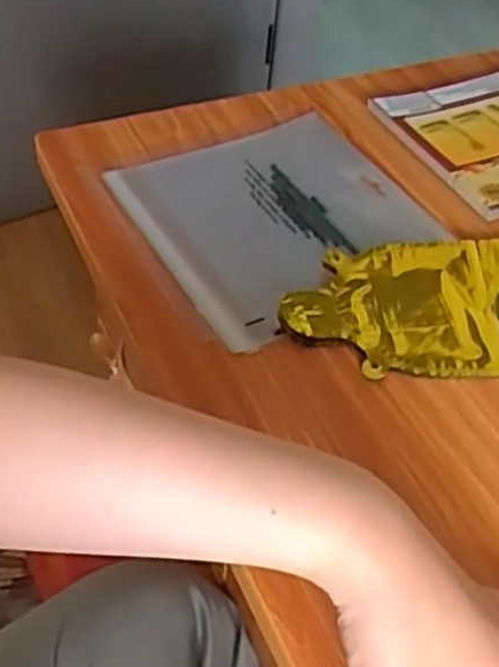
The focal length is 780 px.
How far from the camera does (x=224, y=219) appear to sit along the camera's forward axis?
552 millimetres

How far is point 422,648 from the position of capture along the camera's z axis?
0.312m

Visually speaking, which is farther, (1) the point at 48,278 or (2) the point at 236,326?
(1) the point at 48,278

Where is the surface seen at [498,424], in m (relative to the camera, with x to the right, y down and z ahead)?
(0.146, 0.053, 0.457)

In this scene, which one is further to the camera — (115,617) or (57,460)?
(115,617)

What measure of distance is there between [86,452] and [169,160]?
336 millimetres

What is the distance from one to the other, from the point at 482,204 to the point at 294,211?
14.3 cm

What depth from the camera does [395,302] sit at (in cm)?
51.2

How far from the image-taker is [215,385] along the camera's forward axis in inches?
18.67

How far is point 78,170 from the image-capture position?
1.987 feet

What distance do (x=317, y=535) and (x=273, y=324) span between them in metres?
0.196

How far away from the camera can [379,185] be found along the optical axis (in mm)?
611

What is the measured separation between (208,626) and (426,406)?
0.201 m

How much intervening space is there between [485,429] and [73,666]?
306mm

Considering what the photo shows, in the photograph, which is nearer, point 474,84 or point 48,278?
point 474,84

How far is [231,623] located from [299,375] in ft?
0.602

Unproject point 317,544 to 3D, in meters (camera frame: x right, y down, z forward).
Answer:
(0.028, 0.086, 0.320)

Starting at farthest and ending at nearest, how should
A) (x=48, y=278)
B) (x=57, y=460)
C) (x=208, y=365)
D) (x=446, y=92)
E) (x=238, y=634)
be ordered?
(x=48, y=278)
(x=446, y=92)
(x=238, y=634)
(x=208, y=365)
(x=57, y=460)

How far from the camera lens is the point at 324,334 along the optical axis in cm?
48.9

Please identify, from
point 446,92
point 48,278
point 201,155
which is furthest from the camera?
point 48,278

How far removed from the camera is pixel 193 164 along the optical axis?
1.996 feet

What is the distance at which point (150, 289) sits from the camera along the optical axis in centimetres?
50.8

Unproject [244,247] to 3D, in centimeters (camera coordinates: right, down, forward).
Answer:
(-0.3, -5.9, 53.2)
